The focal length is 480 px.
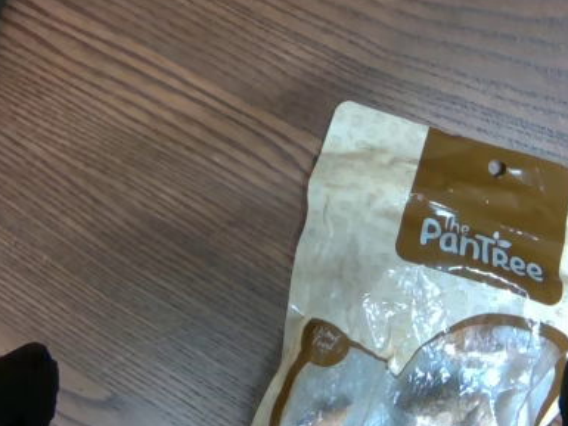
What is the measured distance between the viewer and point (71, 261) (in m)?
0.247

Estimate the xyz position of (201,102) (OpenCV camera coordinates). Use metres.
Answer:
(-0.040, -0.054, 0.233)

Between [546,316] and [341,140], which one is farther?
[341,140]

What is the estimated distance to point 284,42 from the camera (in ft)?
0.740

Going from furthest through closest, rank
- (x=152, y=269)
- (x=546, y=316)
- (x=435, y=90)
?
(x=152, y=269), (x=435, y=90), (x=546, y=316)

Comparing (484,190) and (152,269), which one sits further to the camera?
(152,269)

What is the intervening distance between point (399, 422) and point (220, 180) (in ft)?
0.446

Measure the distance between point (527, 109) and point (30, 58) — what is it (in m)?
0.243

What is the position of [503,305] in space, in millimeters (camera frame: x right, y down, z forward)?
(90, 38, 192)

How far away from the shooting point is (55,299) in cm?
24.9

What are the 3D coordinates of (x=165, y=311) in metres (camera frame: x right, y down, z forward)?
(-0.058, 0.049, 0.241)

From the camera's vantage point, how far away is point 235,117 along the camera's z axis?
9.08 inches

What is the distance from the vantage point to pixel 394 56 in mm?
219

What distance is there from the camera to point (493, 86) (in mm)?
214

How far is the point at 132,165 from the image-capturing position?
0.785 ft

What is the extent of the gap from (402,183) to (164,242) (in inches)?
4.64

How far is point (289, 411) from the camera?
0.709ft

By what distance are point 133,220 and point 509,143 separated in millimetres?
183

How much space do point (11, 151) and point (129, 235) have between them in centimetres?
7.6

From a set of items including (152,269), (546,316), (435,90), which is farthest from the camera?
(152,269)

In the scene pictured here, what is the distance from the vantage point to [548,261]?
7.72 inches

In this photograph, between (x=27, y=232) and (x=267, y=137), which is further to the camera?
(x=27, y=232)

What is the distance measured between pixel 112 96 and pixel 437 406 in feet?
0.683
